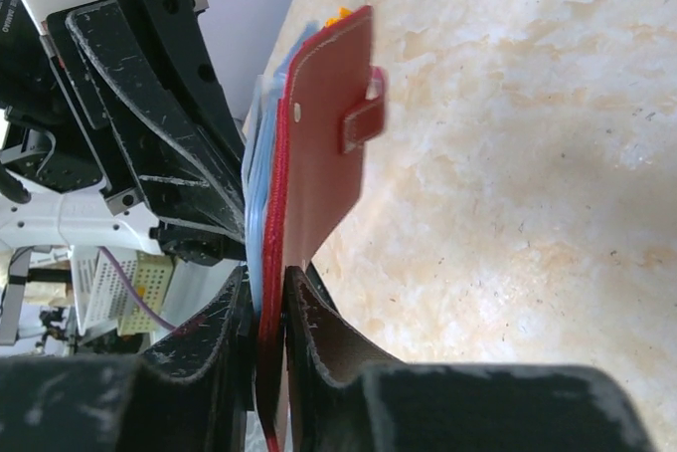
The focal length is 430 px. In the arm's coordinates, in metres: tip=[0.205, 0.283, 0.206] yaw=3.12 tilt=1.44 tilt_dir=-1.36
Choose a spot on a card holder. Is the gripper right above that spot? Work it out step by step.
Card holder: pixel (327, 164)
Where the gripper would land: (574, 326)
Gap right in the picture ≈ 0.003 m
Gap up in the picture ≈ 0.051 m
Picture right, in the arm's axes = (cos(yaw), sin(yaw)) = (cos(3.12), sin(3.12)) = (-1.000, 0.022)
Picture up, in the arm's axes = (-sin(yaw), cos(yaw)) = (-0.022, -1.000)
Move = gap right · picture right + gap up · picture up = 0.003 · (-1.000, 0.022) + 0.051 · (-0.022, -1.000) = (-0.004, -0.051) m
Goal = tip + move = (0.205, 0.283) + (-0.004, -0.051) = (0.201, 0.232) m
Distance to move = √((-0.004)² + (-0.051)²) = 0.051 m
Lined up (within 0.02 m)? 0.051 ≥ 0.02, so no
